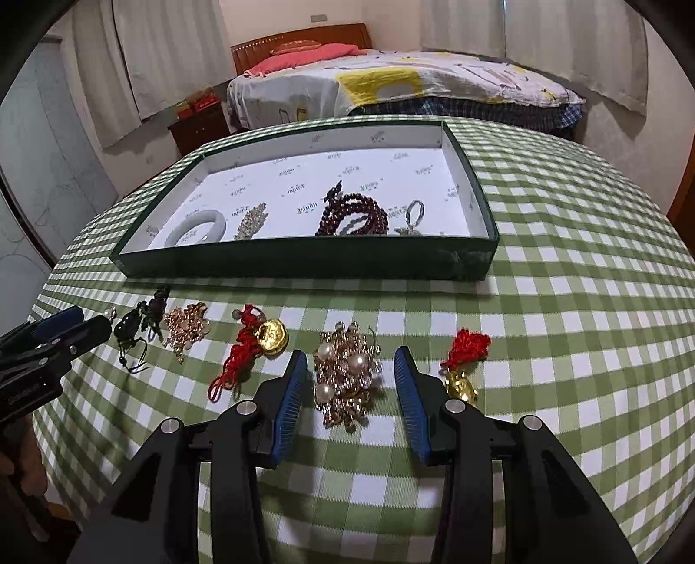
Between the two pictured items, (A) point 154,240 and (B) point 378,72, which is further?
(B) point 378,72

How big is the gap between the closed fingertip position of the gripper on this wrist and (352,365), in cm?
1.9

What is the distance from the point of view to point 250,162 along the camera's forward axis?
31.3 cm

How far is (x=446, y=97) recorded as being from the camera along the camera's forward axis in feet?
1.728

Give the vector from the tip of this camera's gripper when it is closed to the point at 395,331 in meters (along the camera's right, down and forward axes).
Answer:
(0.022, -0.015, 0.009)

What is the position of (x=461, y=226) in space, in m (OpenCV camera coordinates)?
(0.081, -0.046, 0.178)

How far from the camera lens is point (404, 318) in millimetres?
142

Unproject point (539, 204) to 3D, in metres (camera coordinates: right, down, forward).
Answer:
(0.170, -0.077, 0.187)

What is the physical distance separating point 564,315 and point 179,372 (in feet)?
0.795

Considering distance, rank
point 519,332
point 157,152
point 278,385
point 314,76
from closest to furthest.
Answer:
point 278,385
point 519,332
point 314,76
point 157,152

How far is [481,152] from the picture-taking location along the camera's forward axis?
0.262 meters

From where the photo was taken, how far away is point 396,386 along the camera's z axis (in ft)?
0.375

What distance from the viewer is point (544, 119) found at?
727 millimetres

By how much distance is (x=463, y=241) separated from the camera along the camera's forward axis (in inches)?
4.88

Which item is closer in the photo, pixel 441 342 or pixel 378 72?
pixel 441 342

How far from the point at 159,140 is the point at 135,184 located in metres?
0.478

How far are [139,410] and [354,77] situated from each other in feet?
2.084

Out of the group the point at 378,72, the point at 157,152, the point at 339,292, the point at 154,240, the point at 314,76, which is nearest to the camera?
the point at 339,292

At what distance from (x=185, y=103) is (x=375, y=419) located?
246.7 cm

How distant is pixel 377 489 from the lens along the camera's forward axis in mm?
90

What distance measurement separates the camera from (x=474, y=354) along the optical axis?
0.372 ft

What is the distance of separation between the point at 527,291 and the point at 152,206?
368 mm

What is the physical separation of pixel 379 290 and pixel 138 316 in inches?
7.56

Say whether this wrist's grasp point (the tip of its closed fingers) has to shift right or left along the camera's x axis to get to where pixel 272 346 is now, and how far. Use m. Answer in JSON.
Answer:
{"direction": "left", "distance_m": 0.042}

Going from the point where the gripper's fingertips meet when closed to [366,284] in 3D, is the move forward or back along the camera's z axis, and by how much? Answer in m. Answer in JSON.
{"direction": "forward", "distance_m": 0.030}

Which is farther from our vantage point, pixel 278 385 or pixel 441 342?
pixel 441 342

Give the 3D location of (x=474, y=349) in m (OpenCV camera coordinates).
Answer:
(0.058, 0.028, 0.114)
